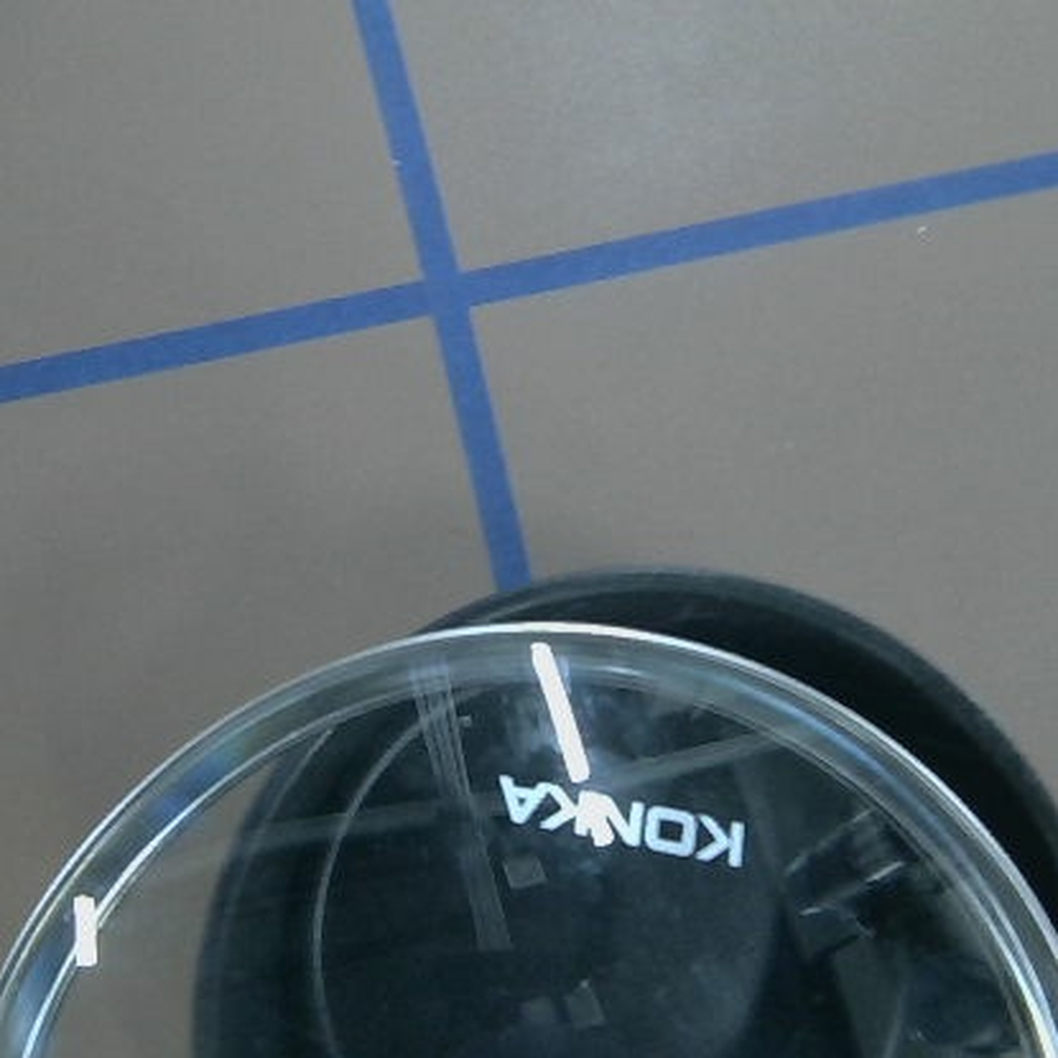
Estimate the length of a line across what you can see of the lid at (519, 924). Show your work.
Actual size ≈ 17.4 cm
Edge pixels: (29, 924), (1046, 924)
Size in pixels = 1046 - 29 = 1017 px
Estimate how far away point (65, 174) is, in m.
0.322
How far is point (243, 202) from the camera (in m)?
0.323
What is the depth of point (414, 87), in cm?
32.7
